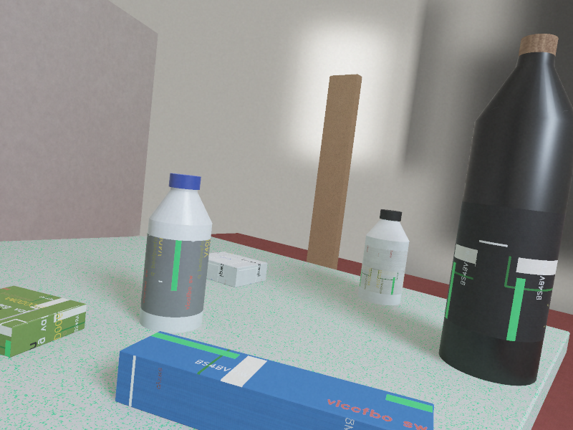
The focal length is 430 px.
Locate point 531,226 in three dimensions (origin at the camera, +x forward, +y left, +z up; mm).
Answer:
(369, -209, -9)

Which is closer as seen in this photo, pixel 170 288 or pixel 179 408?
pixel 179 408

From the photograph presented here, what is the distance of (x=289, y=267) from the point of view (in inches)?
30.19

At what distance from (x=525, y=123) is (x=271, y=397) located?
303mm

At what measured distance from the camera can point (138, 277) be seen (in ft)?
1.915

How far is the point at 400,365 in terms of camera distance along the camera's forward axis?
396 mm

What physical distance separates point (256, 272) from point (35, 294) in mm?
297

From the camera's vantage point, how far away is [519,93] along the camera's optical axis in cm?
37.9

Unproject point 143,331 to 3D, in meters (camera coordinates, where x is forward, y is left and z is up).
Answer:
(0.403, 0.133, -0.108)

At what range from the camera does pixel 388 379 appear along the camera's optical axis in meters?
0.364

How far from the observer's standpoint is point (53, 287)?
1.643ft

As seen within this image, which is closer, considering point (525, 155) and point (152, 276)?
point (525, 155)

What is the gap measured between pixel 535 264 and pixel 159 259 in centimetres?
33.4

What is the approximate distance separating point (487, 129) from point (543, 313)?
0.171 meters

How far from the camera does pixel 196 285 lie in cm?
41.5

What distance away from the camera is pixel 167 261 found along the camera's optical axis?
40.0 centimetres

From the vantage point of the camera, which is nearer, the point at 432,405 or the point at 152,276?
the point at 432,405
